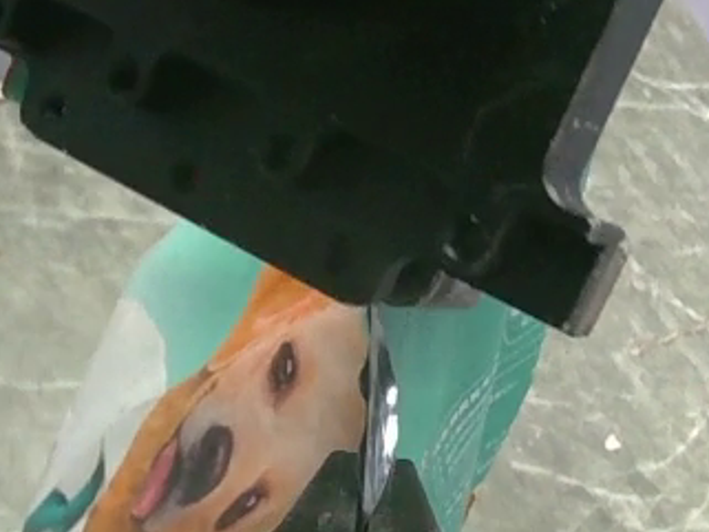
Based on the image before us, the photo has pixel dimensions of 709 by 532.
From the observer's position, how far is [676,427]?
22.72 inches

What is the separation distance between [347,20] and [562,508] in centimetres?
48.5

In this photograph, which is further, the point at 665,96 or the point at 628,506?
the point at 665,96

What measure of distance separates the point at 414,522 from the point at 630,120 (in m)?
0.63

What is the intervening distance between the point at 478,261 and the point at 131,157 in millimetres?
43

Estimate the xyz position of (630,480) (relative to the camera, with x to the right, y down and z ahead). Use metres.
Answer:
(0.164, 0.127, 0.551)

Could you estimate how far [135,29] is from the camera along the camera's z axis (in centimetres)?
10.1

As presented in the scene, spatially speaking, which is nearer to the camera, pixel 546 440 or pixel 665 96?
pixel 546 440

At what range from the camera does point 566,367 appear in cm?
57.9

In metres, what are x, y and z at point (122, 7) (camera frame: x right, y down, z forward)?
(-0.023, -0.026, 0.101)

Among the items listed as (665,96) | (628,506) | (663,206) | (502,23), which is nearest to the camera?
(502,23)

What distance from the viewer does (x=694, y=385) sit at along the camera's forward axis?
1.953 ft

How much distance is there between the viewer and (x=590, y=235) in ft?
0.27

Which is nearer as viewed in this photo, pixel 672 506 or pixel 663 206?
pixel 672 506

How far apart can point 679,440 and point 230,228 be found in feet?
1.73

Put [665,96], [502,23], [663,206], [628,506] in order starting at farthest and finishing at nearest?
[665,96] → [663,206] → [628,506] → [502,23]

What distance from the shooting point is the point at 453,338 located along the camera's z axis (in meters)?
0.15

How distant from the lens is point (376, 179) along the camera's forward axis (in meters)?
0.09

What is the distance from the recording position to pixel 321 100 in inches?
3.62

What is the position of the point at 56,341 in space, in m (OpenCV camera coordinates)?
(-0.156, 0.040, 0.509)

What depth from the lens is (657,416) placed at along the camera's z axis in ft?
1.89

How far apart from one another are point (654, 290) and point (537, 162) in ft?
1.88
